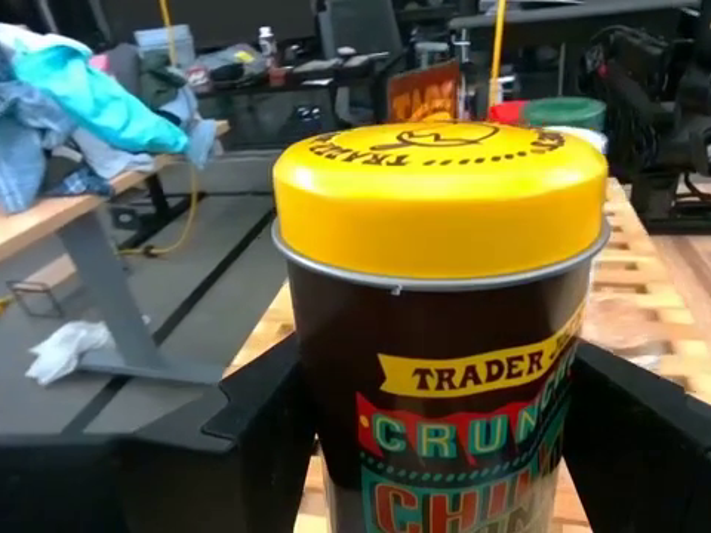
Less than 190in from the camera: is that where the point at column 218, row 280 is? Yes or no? yes
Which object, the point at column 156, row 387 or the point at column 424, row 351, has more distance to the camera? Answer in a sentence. Between the point at column 156, row 387 and the point at column 424, row 351, the object deeper in the scene is the point at column 156, row 387.
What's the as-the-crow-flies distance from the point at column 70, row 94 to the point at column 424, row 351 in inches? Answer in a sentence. The 3D distance between the point at column 70, row 94 and the point at column 424, row 351 comes to 46.4in.
